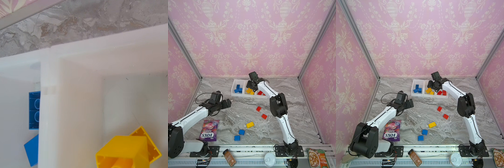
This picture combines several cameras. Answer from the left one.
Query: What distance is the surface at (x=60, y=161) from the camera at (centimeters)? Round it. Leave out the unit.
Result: 13
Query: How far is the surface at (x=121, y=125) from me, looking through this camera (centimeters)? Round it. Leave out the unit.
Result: 18
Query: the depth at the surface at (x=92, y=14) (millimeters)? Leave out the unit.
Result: 226
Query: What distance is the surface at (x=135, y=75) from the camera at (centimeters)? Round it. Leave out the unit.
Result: 17
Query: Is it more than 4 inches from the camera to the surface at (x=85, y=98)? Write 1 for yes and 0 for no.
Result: 1
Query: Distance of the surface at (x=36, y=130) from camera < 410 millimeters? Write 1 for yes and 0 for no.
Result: 1
